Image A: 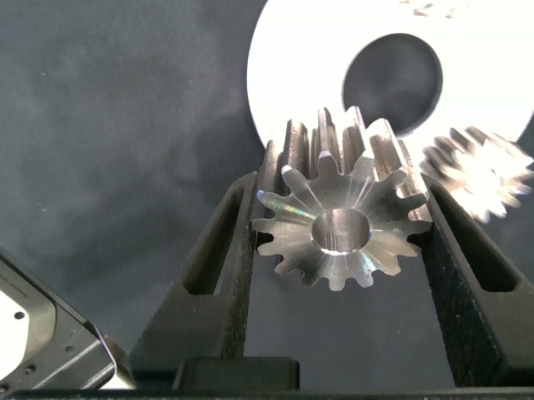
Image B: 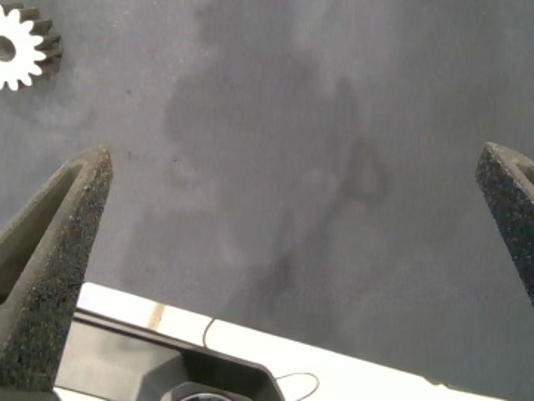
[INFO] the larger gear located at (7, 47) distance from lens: 0.287 m
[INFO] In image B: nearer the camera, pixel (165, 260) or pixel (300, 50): pixel (300, 50)
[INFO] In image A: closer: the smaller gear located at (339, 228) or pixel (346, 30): the smaller gear located at (339, 228)
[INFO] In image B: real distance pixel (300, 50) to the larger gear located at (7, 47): 0.184 m
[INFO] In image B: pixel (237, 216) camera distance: 0.359 m
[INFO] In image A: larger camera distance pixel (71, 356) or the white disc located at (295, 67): pixel (71, 356)
